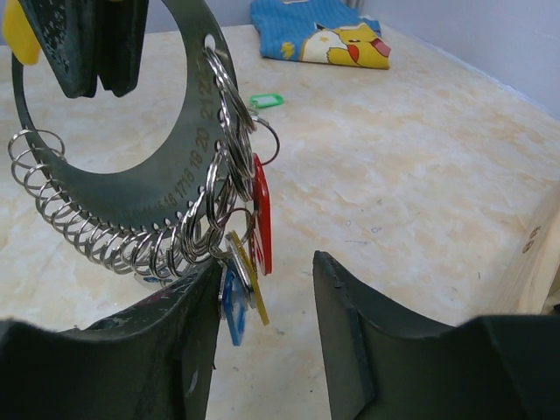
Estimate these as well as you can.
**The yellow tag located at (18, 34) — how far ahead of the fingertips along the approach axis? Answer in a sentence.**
Measured along the approach axis, the fingertips are short of the yellow tag located at (18, 34) by 0.045 m.

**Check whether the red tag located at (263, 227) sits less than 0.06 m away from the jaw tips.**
Yes

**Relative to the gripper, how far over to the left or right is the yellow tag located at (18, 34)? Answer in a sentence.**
With respect to the gripper tips, the lateral displacement of the yellow tag located at (18, 34) is 0.088 m left.

